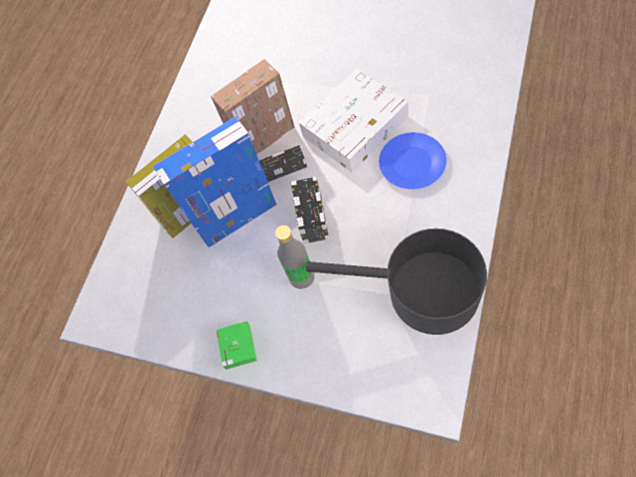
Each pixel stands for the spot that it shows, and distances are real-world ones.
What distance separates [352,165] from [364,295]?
0.326 meters

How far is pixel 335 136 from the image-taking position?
1510 millimetres

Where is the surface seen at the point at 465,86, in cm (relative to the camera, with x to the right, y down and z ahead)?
(37.8, -38.8, 159.7)

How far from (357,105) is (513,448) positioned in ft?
4.161

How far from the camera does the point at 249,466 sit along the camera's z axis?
2.147 metres

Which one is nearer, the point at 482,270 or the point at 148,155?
the point at 482,270

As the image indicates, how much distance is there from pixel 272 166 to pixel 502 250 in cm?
118.7

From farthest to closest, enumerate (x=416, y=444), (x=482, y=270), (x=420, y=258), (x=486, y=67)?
(x=416, y=444)
(x=486, y=67)
(x=420, y=258)
(x=482, y=270)

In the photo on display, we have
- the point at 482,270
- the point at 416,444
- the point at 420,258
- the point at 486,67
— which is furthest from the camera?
the point at 416,444

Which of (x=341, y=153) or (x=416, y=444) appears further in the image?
(x=416, y=444)

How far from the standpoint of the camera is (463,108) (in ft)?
5.146

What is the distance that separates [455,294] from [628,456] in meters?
1.111

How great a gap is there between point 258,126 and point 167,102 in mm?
346

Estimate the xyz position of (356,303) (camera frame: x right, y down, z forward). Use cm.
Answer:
(8.5, 14.4, 138.4)

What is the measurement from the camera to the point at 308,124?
1.536 m

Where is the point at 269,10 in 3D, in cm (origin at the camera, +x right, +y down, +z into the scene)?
(-14.0, -66.1, 180.8)

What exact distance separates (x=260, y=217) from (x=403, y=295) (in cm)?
39.8

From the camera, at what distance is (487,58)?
5.337ft

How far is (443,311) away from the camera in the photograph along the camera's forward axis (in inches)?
52.91

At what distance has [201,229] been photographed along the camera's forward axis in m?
1.416

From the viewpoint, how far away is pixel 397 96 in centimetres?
153.5

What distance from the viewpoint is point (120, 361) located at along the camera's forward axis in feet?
7.808
